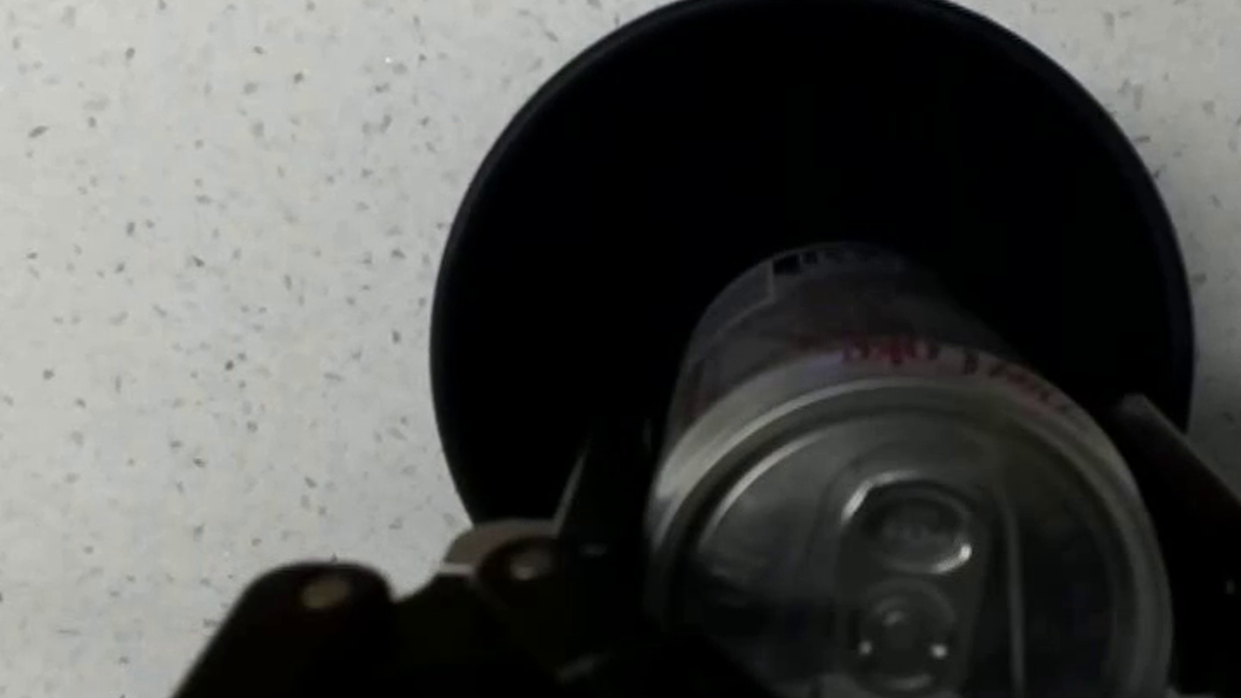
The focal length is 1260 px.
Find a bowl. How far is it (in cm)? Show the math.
Position in the image: (810, 121)
Edges: (437, 278), (1150, 176)
Span in pixels = sqrt((1150 - 437)**2 + (278 - 176)**2) = 720 px
Actual span ~ 11.9 cm
Depth = focal length * actual span / span in pixels = 1260 * 11.9 / 720 = 20.8 cm
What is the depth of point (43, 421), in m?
0.285
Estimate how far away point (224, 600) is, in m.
0.287
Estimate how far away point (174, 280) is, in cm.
27.7
